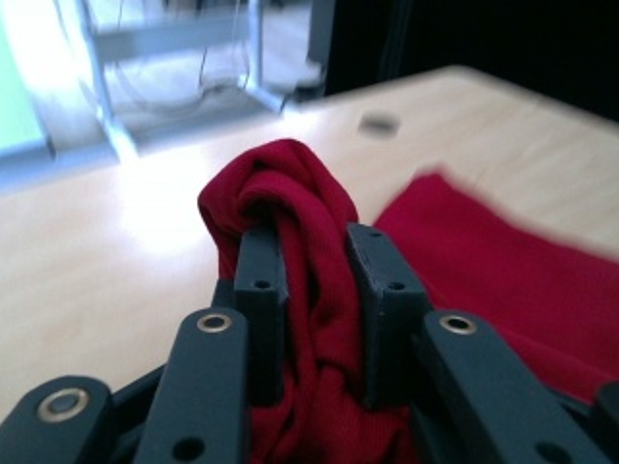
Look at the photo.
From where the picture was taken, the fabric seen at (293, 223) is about 4.0in away.
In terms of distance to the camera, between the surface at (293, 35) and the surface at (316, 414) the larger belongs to the surface at (293, 35).
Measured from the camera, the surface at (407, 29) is 58.9in away.
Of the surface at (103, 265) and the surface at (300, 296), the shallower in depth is the surface at (300, 296).
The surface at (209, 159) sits 17.6in from the camera.
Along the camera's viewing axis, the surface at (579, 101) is 41.4in out.
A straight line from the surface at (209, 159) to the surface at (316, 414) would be 15.7in long.
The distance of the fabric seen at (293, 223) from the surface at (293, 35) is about 121.7in.
